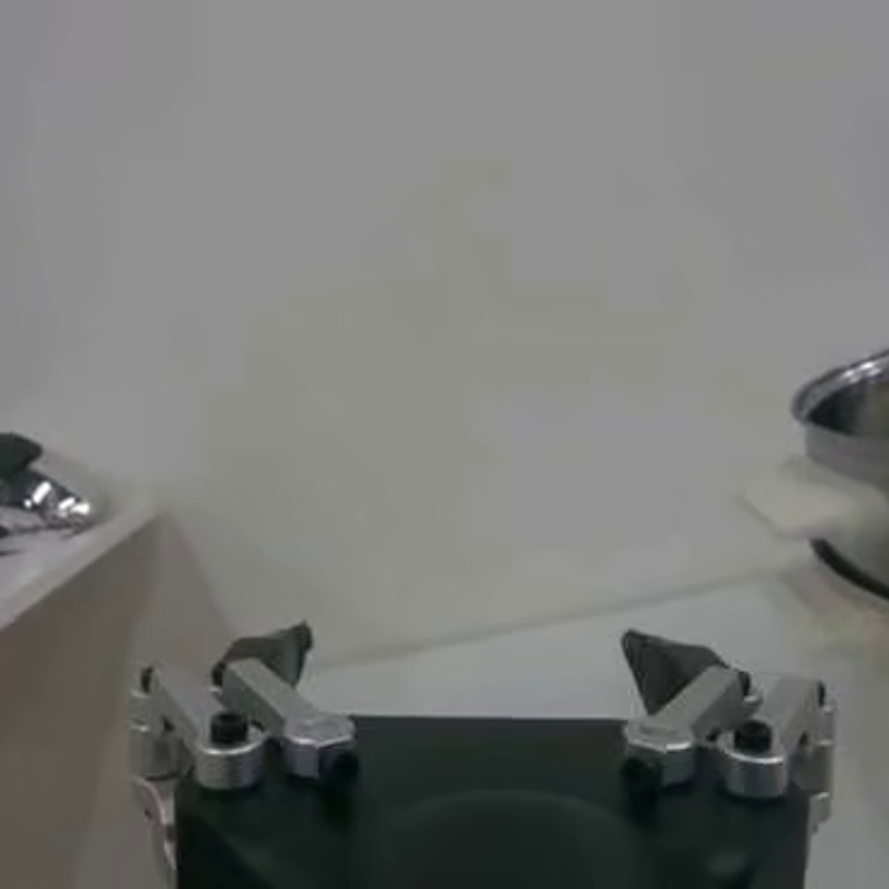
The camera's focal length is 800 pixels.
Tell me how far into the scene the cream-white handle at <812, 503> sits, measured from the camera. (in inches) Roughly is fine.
Its depth is about 14 inches.

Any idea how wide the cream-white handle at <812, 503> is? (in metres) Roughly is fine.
Something like 0.06 metres.

